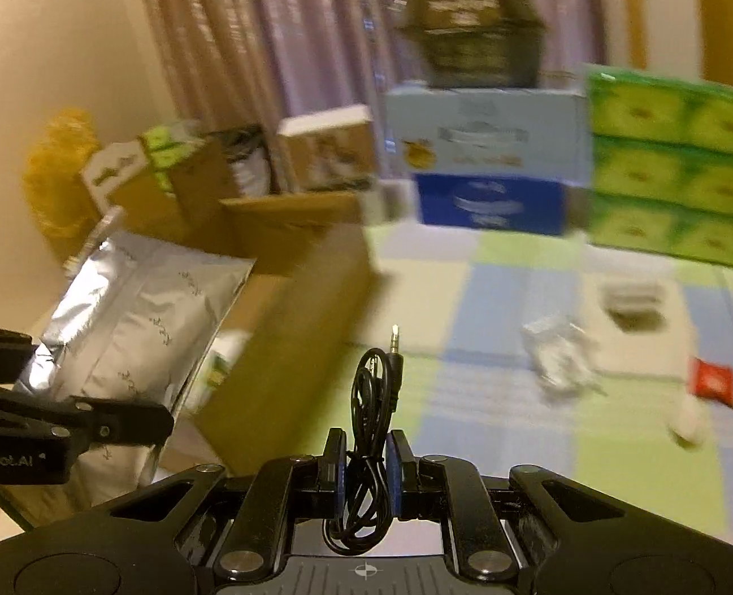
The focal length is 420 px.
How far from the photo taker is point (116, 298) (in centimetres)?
17.2

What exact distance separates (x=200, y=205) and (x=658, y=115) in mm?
1251

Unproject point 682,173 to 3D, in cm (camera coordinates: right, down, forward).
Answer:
(40.8, -17.4, 41.9)

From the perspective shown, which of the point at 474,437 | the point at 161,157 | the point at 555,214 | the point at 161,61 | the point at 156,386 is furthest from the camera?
the point at 161,61

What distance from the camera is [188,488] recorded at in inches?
2.99

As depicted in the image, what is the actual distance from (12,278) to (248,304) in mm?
1348

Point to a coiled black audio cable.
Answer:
(369, 399)

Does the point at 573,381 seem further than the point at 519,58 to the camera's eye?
No

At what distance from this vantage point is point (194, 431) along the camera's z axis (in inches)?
10.25

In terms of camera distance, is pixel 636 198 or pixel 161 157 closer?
pixel 636 198

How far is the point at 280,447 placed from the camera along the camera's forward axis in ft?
1.170

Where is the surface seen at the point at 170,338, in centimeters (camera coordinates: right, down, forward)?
(-9.0, 1.7, 18.0)

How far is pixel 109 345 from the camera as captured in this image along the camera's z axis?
0.527 feet

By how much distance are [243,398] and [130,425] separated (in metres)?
0.164

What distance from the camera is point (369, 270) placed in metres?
0.534

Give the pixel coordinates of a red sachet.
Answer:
(713, 380)

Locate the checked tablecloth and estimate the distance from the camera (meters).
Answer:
[508, 456], 0.326 meters

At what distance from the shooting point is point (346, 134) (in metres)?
0.590

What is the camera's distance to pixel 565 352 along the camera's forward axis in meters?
0.403

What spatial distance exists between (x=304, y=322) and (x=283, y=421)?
0.302 ft

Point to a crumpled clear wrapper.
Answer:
[559, 359]
